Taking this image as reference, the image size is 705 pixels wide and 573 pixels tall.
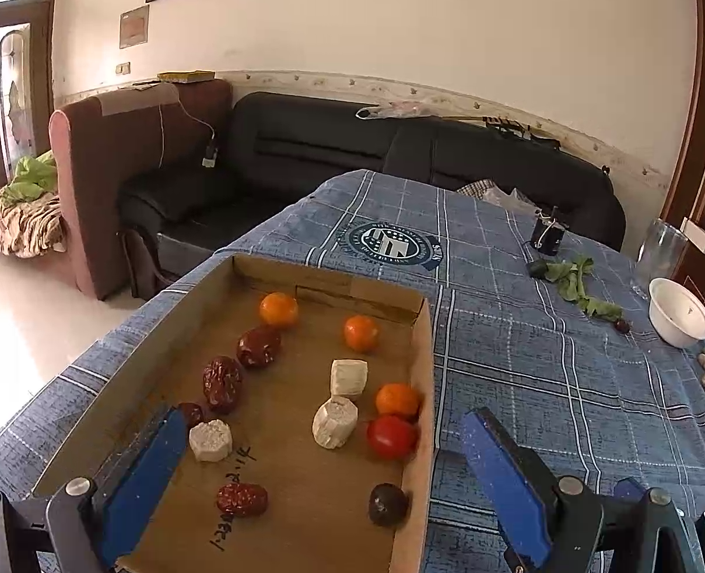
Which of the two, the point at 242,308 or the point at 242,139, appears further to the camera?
the point at 242,139

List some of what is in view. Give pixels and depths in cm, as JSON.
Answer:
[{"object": "red tomato", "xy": [391, 437], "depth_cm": 21.7}, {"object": "dark round fruit", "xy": [388, 504], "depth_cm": 17.7}, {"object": "black sofa", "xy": [385, 150], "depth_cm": 139.6}, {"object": "shallow cardboard tray", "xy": [420, 360], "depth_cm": 29.1}]

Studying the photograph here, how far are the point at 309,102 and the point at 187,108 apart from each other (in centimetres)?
56.9

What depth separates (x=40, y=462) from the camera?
0.502 ft

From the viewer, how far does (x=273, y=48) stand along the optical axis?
1541 mm

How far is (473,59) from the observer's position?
1.31 metres

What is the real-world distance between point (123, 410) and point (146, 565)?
110 millimetres

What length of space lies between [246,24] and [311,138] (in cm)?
86.6

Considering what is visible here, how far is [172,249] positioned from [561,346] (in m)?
1.25

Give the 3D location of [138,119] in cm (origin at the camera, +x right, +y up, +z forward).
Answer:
(-86.7, 71.3, 118.0)

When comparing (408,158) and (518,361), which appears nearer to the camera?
(518,361)

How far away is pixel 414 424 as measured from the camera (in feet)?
0.77

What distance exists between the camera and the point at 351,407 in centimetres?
22.3

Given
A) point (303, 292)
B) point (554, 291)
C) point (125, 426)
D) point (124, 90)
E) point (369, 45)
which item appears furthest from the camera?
point (369, 45)

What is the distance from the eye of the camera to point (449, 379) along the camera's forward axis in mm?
308

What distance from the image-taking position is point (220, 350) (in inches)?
11.19

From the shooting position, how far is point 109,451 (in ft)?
0.59

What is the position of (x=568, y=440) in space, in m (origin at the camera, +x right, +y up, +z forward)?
(0.198, -0.134, 0.258)
